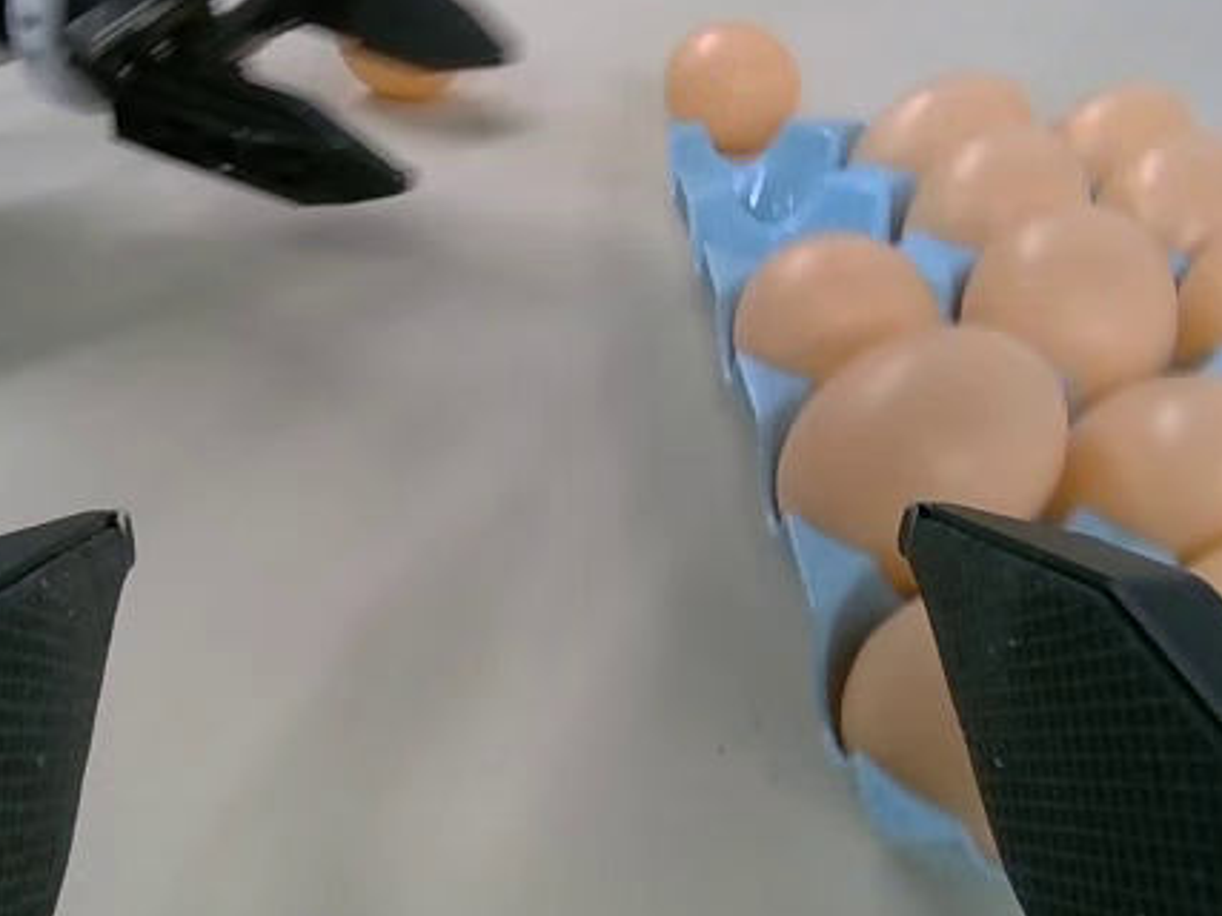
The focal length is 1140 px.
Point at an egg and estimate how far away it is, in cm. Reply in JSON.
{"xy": [948, 413], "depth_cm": 18.9}
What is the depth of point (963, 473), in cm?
18.7
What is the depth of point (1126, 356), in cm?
22.3
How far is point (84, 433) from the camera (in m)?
0.261
